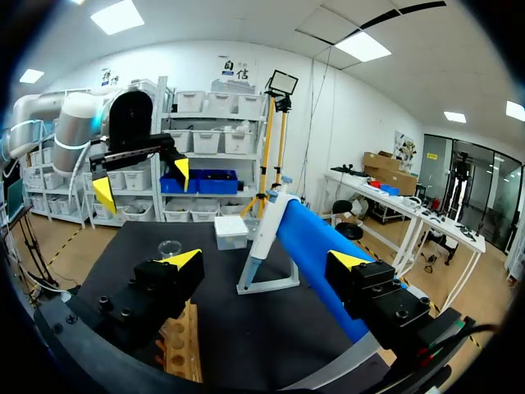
<question>To pick up the white box located at 230,227, how wide is it across, in centimeters?</question>
<answer>10.7</answer>
<question>For this image, determine the depth of the white box located at 230,227. Answer in centimeters.</question>
<answer>56.8</answer>
